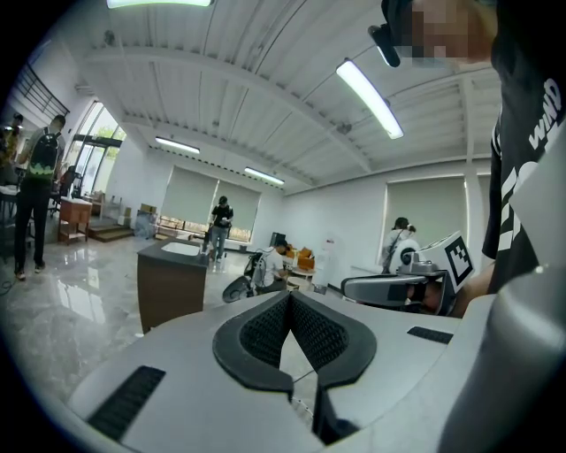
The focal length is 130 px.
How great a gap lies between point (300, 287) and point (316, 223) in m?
2.089

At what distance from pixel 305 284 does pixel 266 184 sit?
382.7cm

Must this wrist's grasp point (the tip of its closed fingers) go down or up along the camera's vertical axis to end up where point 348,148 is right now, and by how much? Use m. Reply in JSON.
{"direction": "up", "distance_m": 1.394}

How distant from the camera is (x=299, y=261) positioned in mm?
3437

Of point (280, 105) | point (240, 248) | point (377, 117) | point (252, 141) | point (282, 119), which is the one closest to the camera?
point (377, 117)

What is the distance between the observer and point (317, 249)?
11.984 ft

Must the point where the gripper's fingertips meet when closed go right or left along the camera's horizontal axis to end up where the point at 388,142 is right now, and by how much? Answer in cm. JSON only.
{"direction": "right", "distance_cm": 173.2}

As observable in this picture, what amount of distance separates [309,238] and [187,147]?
13.513 ft

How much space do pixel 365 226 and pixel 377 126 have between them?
196.6 cm

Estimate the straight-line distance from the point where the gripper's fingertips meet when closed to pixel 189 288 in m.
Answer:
0.975

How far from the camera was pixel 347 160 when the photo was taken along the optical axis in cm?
270.3

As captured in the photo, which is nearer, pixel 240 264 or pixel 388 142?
pixel 388 142

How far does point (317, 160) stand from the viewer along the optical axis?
3.007 m

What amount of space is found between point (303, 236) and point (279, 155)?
8.248 ft

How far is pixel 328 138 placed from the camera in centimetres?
218.3

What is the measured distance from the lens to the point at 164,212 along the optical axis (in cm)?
345.5

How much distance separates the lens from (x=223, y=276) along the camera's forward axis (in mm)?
2406

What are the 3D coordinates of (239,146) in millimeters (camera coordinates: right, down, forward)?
(-1195, -1942, 2909)

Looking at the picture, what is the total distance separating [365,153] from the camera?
2281mm

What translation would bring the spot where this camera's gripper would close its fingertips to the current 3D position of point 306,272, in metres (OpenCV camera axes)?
(0.351, 0.870, 2.375)

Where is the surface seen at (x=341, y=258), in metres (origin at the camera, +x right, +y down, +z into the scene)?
(1.270, 0.793, 2.976)

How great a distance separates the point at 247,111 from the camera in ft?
5.945

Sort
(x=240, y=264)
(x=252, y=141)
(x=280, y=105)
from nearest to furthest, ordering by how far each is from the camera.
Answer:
(x=280, y=105), (x=252, y=141), (x=240, y=264)

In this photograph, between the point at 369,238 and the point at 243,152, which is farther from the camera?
the point at 243,152

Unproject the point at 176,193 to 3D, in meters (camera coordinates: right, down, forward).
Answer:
(-3.648, -1.047, 3.581)

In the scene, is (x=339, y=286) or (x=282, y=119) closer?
(x=282, y=119)

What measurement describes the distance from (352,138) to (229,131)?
2.462 metres
